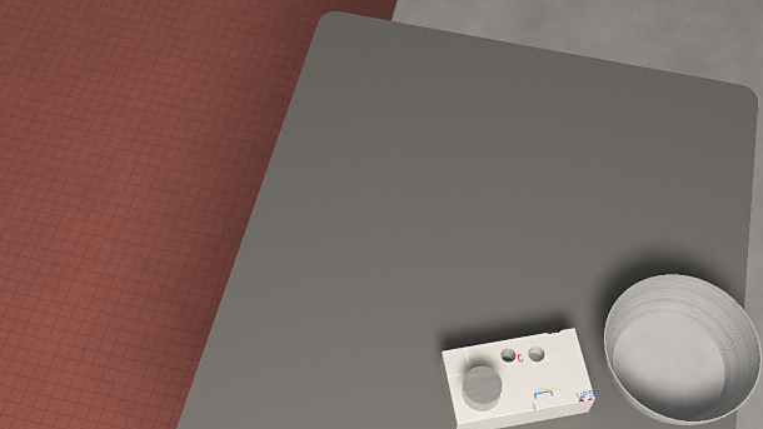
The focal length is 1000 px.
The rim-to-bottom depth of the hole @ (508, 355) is 20 millimeters.
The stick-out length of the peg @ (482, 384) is 19 millimeters.
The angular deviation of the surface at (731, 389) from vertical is 21°.
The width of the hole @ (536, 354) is 13 millimeters.
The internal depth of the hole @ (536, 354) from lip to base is 15 millimeters.
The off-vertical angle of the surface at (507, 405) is 90°.
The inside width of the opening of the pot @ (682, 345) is 117 millimeters.
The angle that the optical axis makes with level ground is 62°.
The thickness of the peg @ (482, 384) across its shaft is 29 millimeters.
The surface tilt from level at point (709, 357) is 0°.
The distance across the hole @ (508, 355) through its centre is 12 millimeters.
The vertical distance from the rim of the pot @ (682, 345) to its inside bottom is 47 millimeters.
